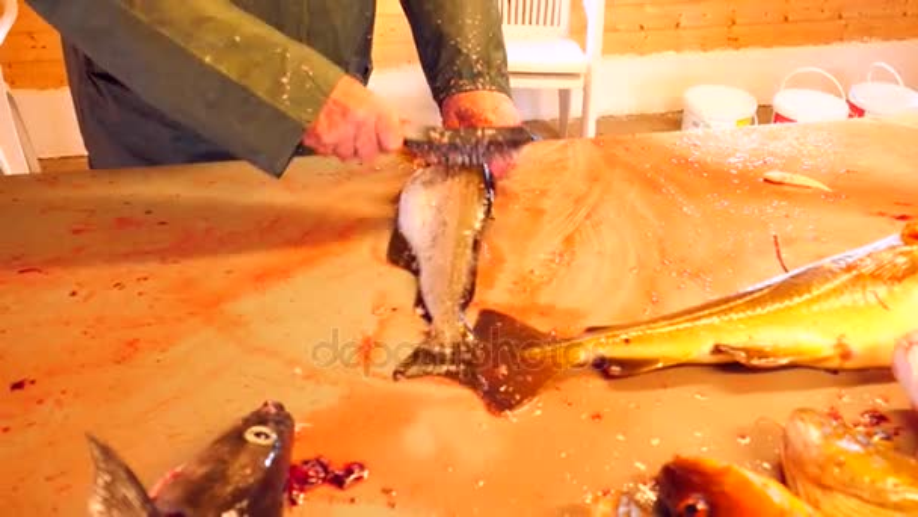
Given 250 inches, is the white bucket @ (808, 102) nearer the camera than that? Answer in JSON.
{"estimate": true}
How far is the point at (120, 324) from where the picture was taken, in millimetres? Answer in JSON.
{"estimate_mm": 2459}
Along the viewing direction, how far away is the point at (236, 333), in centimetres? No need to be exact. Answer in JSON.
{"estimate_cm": 245}
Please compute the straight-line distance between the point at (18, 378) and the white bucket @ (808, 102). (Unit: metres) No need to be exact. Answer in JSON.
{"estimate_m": 3.32}
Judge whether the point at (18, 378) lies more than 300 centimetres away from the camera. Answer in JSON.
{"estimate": false}
